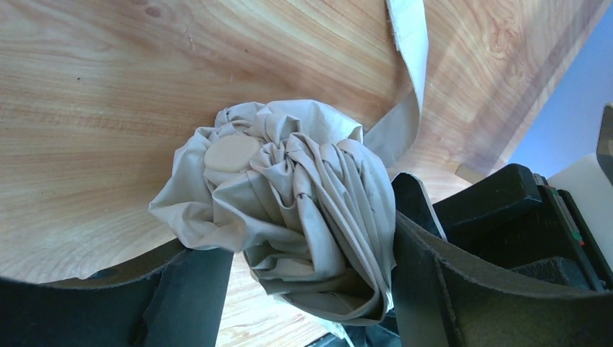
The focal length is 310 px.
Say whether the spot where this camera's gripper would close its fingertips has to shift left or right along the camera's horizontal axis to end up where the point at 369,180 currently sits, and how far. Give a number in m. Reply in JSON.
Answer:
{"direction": "right", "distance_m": 0.021}

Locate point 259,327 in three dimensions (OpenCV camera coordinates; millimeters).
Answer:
(-42, 122, 250)

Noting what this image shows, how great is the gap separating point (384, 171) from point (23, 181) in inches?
4.51

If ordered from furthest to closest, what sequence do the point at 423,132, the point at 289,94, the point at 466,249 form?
the point at 423,132, the point at 466,249, the point at 289,94

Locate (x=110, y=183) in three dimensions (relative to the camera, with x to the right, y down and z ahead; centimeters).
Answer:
(-7.2, 0.3, 11.1)

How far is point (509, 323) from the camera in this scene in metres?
0.055

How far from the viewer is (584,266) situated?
0.415 feet

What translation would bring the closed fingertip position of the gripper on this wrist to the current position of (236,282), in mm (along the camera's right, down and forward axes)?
(-47, 49, 47)

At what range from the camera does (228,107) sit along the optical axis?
0.421 feet

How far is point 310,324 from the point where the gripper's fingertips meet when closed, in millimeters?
222

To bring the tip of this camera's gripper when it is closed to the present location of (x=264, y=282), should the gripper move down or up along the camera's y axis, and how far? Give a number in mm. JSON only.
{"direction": "down", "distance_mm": 21}

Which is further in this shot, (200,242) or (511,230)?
(511,230)

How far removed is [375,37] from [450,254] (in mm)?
125

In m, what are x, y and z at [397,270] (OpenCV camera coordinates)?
(0.033, 0.036, 0.121)

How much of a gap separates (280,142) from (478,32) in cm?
22.9

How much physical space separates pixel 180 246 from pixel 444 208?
0.136m

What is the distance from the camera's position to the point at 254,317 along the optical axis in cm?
23.5

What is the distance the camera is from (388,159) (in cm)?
24.4

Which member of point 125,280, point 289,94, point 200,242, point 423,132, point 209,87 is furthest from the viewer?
point 423,132

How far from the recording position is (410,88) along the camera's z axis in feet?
0.723

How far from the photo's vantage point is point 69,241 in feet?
0.366

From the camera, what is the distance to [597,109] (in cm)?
57.1

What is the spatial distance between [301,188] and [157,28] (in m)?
0.068

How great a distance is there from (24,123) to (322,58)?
0.115 metres

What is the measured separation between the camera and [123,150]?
0.109 meters

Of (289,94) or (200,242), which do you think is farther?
(289,94)

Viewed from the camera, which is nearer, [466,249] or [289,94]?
[289,94]
